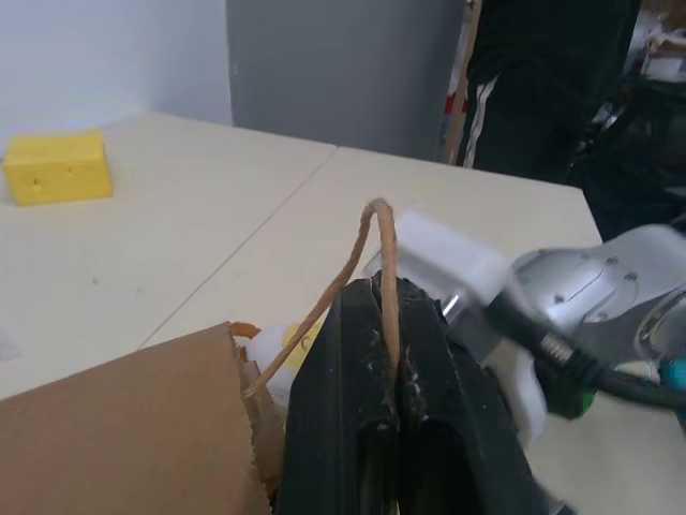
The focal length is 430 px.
From this vantage point, how far off is the tan bag handle at (389, 268)? I need it in cm. Answer in a sentence. Its depth is about 7.8 cm.
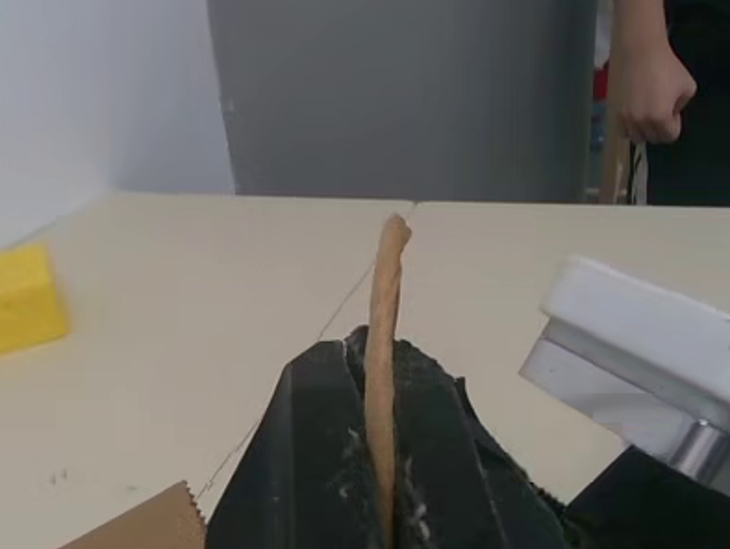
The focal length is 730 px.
From this vantage point, how far off is the handle at (388, 362)? I need it in cm. Answer in a sentence. Its depth is about 7.6 cm.
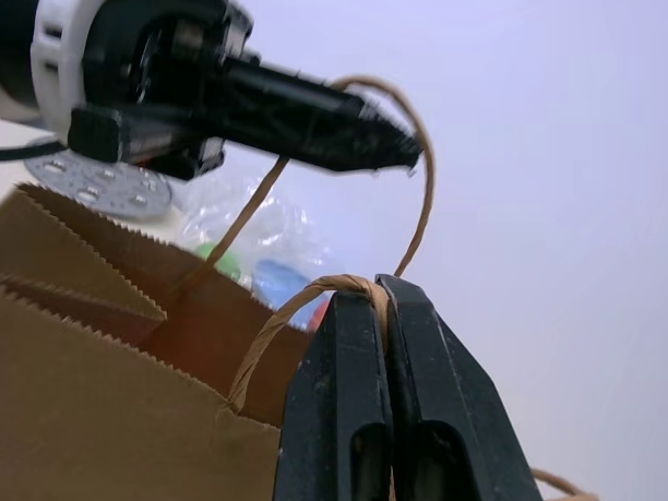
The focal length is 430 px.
From this vantage point, how far off is the spot at (26, 100)? I need it in cm. Answer in a sentence. Its depth is about 13.4 cm.
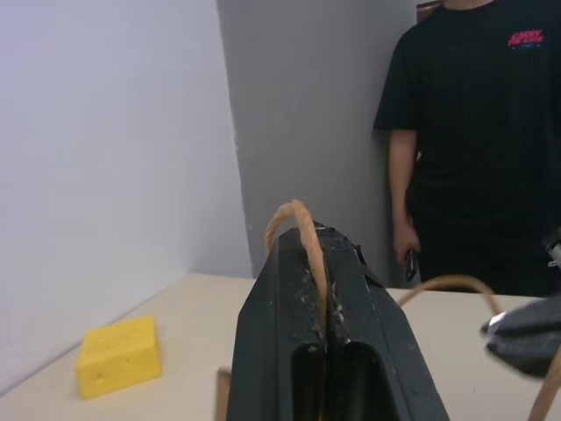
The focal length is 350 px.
From this vantage point, how far off is the tan loop handle at (310, 245)? I need it in cm. Answer in a sentence. Its depth is about 7.4 cm.
